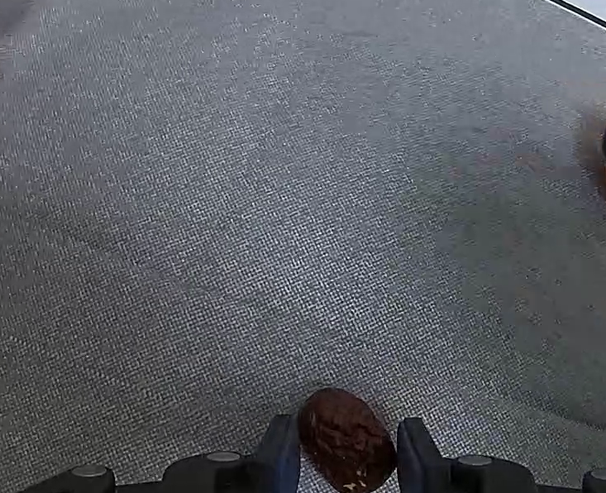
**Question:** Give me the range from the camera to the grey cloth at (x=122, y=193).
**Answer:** 0.187 m.

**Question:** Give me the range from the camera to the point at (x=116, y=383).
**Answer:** 0.163 m.

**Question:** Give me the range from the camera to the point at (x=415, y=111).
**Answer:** 0.218 m.

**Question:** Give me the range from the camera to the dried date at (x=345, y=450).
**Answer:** 0.140 m.

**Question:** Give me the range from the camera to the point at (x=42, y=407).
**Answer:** 0.157 m.

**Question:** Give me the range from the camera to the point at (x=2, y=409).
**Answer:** 0.155 m.

